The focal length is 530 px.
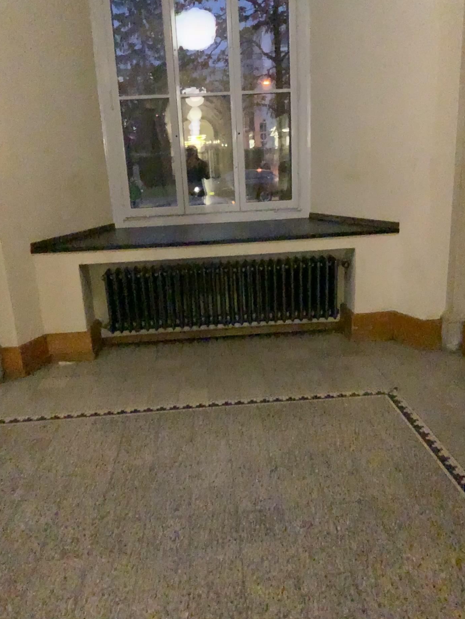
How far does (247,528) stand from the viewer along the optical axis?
2236 mm

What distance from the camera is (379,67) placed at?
401 cm

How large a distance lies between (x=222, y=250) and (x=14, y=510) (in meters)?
2.41

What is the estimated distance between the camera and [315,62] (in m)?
4.63

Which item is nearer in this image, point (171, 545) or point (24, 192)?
point (171, 545)

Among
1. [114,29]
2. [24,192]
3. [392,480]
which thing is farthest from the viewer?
[114,29]

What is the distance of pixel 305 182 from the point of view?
4.93 meters

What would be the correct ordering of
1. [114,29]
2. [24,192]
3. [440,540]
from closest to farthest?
[440,540], [24,192], [114,29]

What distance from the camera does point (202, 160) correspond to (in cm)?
490

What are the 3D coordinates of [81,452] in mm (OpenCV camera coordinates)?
(-810, 772, 2874)

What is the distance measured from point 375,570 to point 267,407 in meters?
1.40

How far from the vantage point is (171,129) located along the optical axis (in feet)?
15.7

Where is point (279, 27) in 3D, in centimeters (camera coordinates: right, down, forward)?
(41, -246, 464)

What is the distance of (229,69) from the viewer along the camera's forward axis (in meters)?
4.68

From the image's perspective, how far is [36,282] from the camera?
405 centimetres

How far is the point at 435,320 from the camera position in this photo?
4.03 m

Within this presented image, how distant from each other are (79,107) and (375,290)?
9.42 ft

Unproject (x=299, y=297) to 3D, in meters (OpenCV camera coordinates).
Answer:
(0.55, -0.10, 4.36)

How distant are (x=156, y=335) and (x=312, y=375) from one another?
1403mm

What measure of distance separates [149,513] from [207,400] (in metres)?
1.13

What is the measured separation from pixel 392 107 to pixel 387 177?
51cm

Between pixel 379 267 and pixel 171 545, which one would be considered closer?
pixel 171 545

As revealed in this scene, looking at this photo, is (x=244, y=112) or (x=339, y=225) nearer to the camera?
(x=339, y=225)
